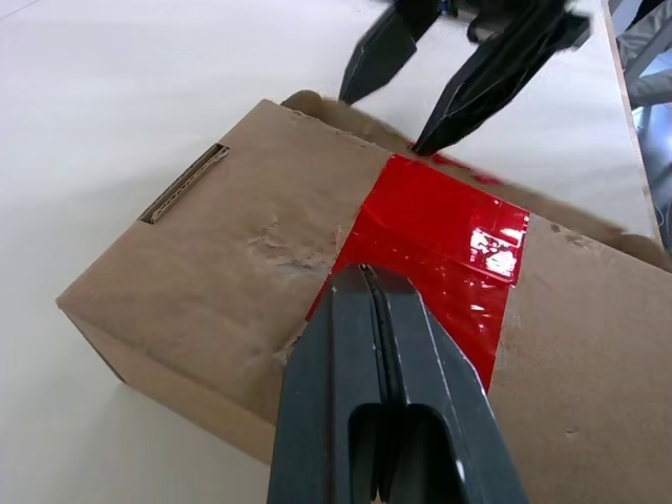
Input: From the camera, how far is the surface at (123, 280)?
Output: about 3.9 inches
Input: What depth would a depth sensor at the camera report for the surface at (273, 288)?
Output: about 4.0 inches
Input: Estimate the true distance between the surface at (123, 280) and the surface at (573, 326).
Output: about 4.5 inches
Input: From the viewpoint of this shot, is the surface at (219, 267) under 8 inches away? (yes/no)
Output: yes
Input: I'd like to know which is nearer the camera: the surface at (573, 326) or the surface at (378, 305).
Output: the surface at (378, 305)
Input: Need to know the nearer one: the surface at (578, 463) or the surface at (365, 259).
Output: the surface at (578, 463)
